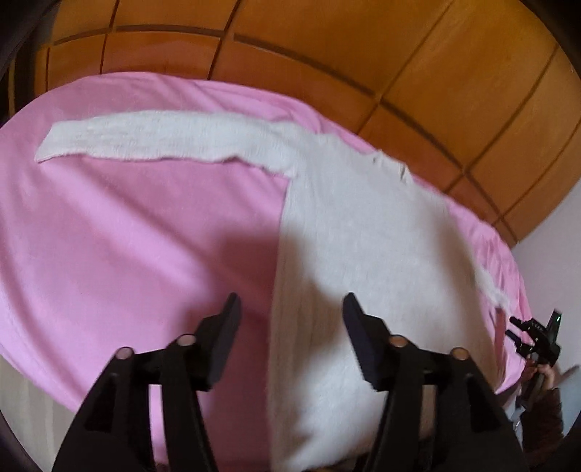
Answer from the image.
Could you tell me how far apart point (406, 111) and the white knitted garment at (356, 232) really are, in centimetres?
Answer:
roughly 43.5 cm
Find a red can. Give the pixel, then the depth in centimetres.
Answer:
I can't find the red can in this picture.
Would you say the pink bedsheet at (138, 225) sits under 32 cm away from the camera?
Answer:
yes
